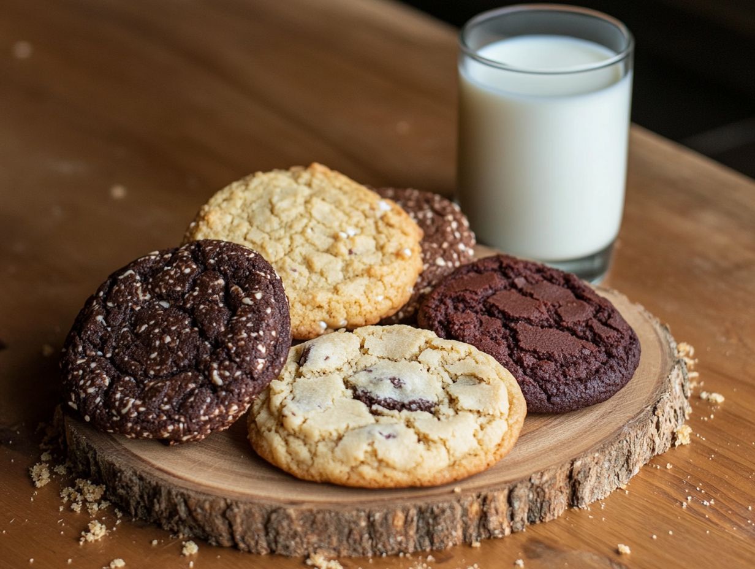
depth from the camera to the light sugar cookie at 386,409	45 cm
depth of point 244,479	45 cm
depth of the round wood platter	44 cm
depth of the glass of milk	57 cm
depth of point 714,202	67 cm
